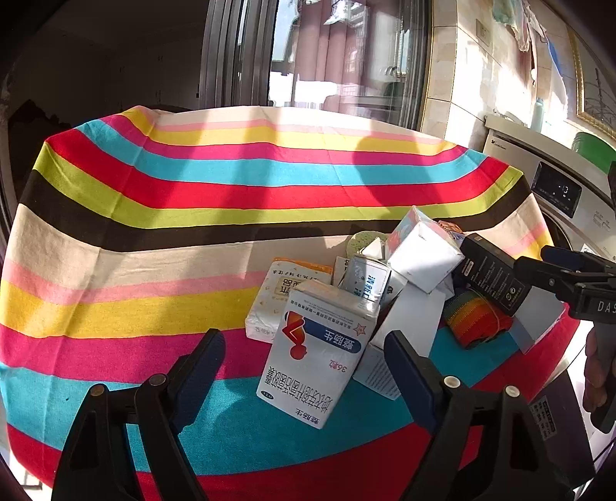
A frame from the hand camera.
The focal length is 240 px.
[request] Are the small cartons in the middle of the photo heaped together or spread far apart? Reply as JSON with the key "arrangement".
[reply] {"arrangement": "heaped together"}
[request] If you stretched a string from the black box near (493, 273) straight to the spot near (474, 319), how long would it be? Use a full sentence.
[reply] The black box near (493, 273) and the spot near (474, 319) are 4.7 centimeters apart.
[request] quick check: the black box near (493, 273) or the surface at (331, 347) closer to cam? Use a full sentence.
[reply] Of the black box near (493, 273) and the surface at (331, 347), the camera is closer to the surface at (331, 347).
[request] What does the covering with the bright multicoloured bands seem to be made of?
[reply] Woven fabric
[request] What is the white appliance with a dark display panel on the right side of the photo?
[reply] It looks like a front-loading washing machine.
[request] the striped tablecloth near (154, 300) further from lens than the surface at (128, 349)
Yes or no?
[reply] Yes.
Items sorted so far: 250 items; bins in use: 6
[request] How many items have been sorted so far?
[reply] So far, 250 items have been sorted.
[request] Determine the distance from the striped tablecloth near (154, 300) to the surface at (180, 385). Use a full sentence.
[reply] The direct distance between the striped tablecloth near (154, 300) and the surface at (180, 385) works out to 15.2 centimeters.
